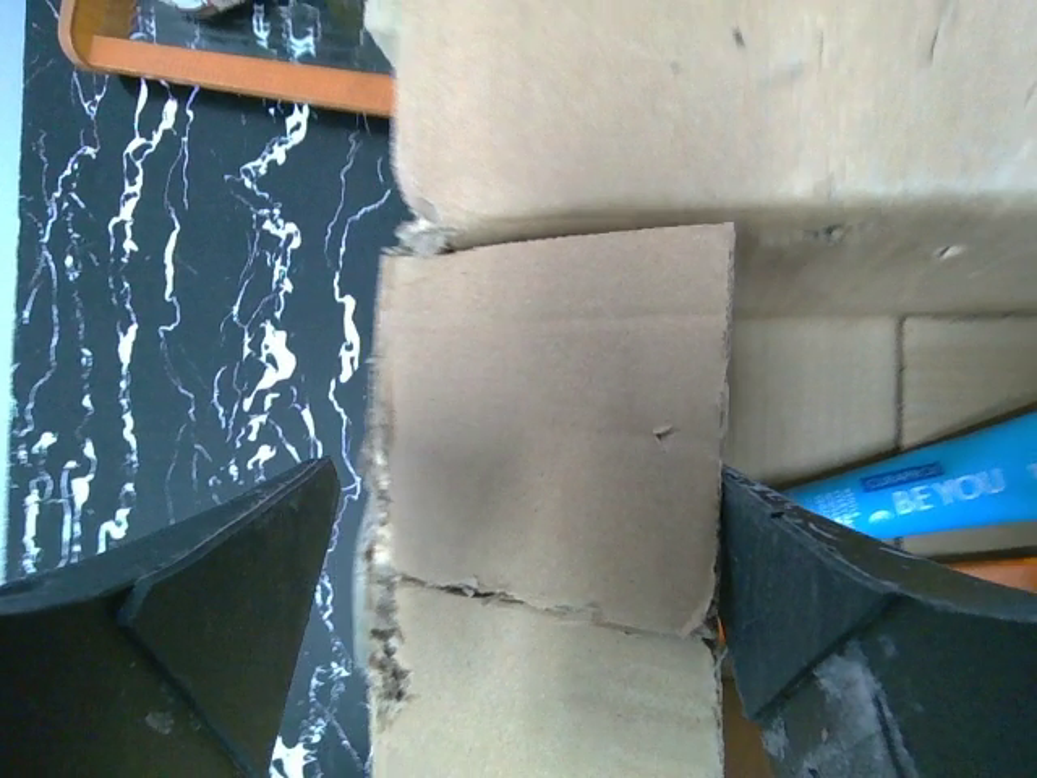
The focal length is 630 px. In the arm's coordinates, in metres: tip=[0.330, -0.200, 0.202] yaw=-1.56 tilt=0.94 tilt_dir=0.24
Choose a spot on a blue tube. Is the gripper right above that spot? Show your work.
Blue tube: at (966, 482)
Spot straight below the gripper: (512, 476)
Offset right in the image ≈ 0.146 m
Offset up in the image ≈ -0.010 m
Image right, in the arm's axes = (cos(yaw), sin(yaw)) = (cos(-1.56), sin(-1.56)) = (0.011, -1.000)
Image up, in the arm's axes = (-sin(yaw), cos(yaw)) = (1.000, 0.011)
Move = offset right * image right + offset up * image up = 0.146 * (0.011, -1.000) + (-0.010) * (1.000, 0.011) = (-0.008, -0.146) m
Goal = tip + move = (0.330, -0.200) + (-0.008, -0.146) = (0.322, -0.346) m
Distance to move = sqrt((-0.008)^2 + (-0.146)^2) = 0.146 m
Lined up (within 0.02 m)? 0.146 >= 0.02, so no
